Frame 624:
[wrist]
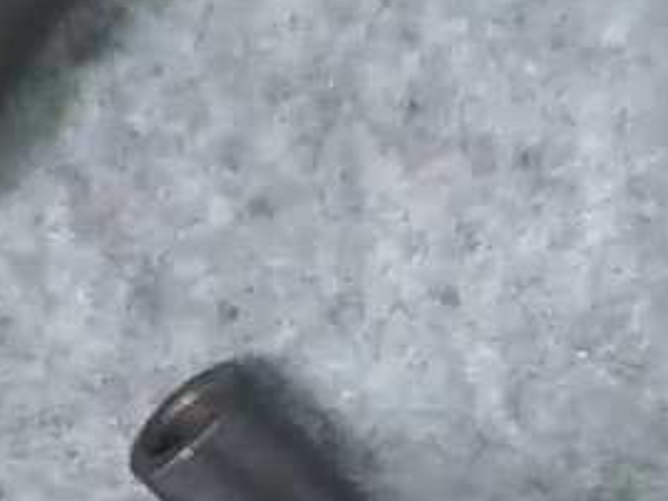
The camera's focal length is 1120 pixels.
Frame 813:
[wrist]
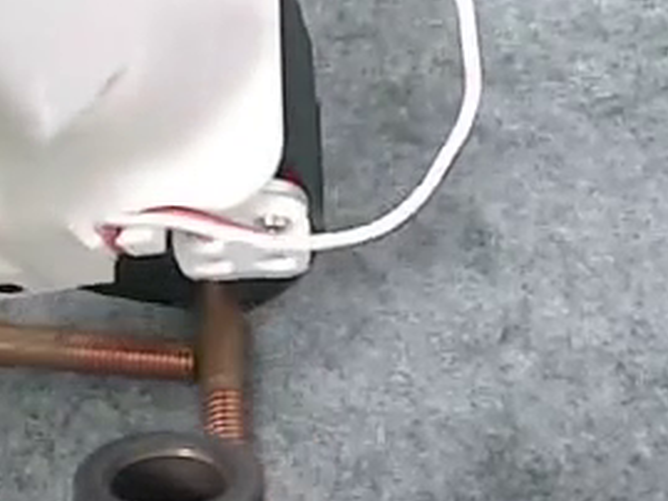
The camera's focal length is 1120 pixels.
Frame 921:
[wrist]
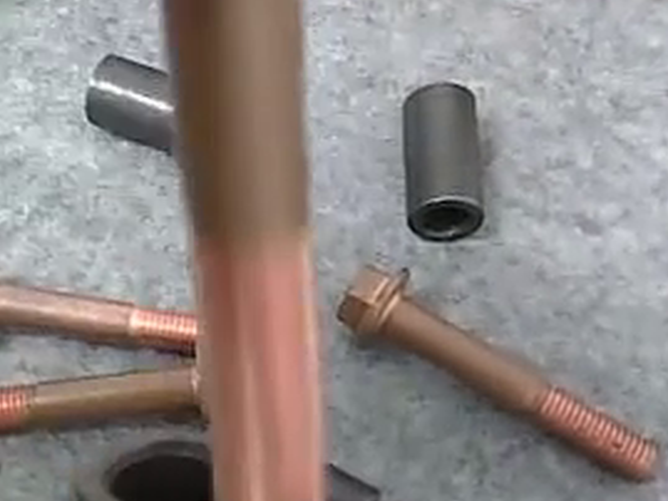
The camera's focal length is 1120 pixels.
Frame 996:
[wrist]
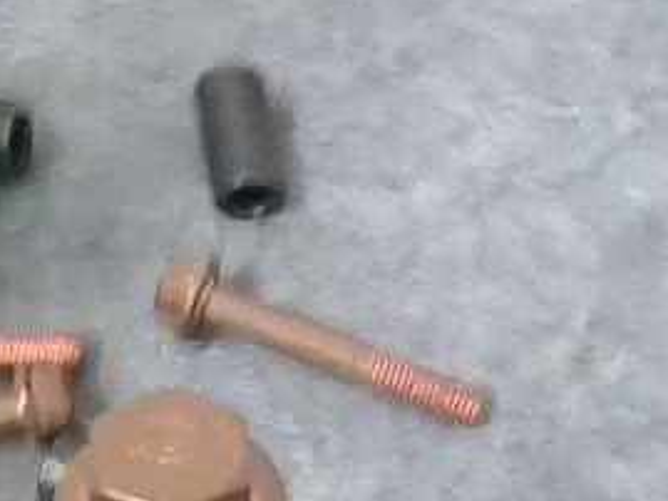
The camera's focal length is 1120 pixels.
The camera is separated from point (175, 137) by 28 centimetres.
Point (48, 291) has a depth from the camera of 26 centimetres.
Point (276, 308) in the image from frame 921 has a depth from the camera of 8 centimetres.
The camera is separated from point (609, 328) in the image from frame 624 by 14 centimetres.
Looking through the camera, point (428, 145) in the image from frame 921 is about 27 centimetres away.
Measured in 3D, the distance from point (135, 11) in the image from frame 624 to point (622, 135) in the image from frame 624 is 6 centimetres.
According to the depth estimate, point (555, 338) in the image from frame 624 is 14 centimetres from the camera.
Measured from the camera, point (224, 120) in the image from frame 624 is 13 centimetres away.
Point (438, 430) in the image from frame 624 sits 15 centimetres from the camera.
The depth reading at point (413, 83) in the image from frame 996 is 29 centimetres.
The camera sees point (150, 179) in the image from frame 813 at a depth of 15 centimetres.
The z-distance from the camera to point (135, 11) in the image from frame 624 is 13 centimetres.
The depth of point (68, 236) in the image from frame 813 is 15 centimetres.
